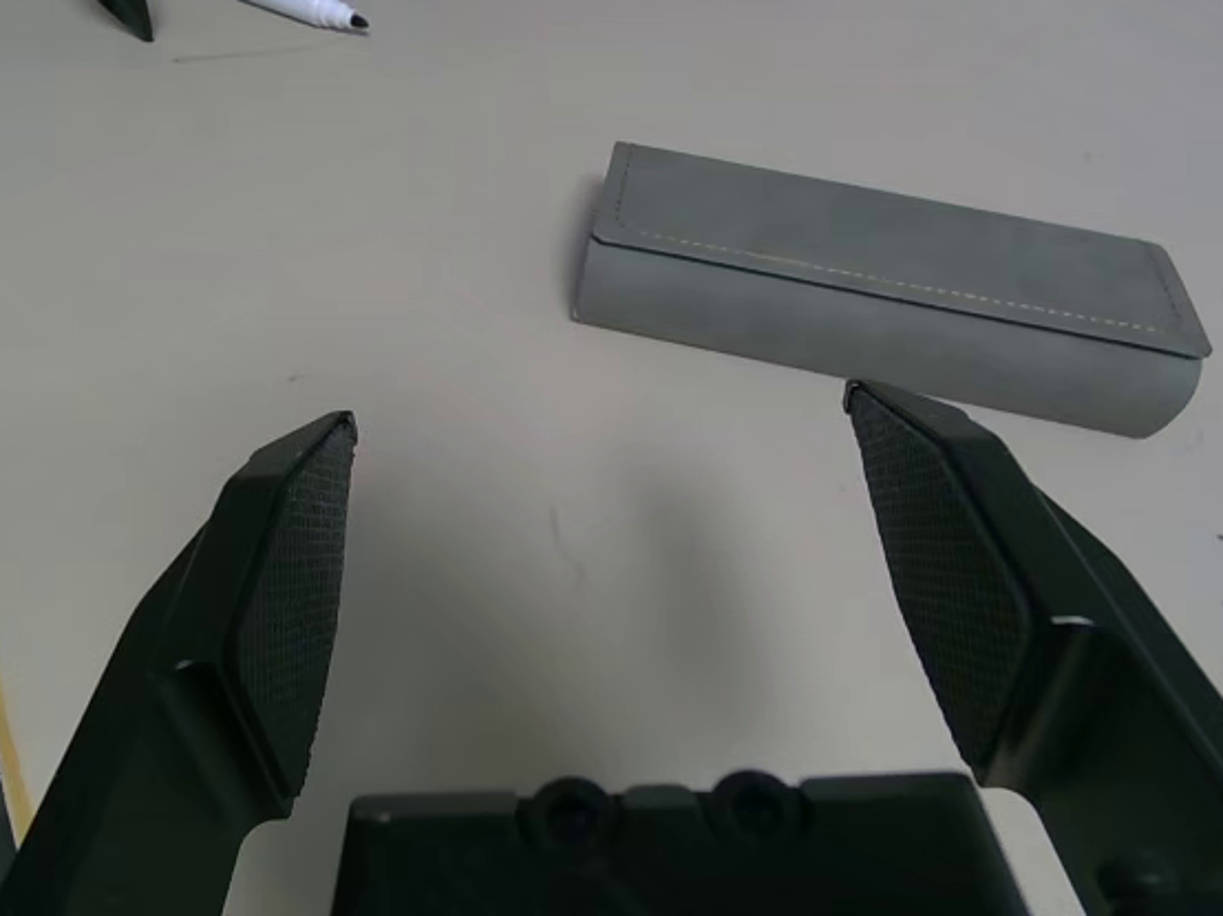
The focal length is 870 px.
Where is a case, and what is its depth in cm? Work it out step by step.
Location: (881, 288)
Endpoints: (591, 226), (1211, 355)
Size in the image = √((1211 − 591)² + (355 − 226)²) = 633 px
Real size ≈ 15.6 cm
Depth = focal length × real size / size in the image = 870 × 15.6 / 633 = 21.4 cm
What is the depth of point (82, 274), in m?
0.235
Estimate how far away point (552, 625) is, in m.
0.177
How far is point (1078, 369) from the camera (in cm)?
21.8
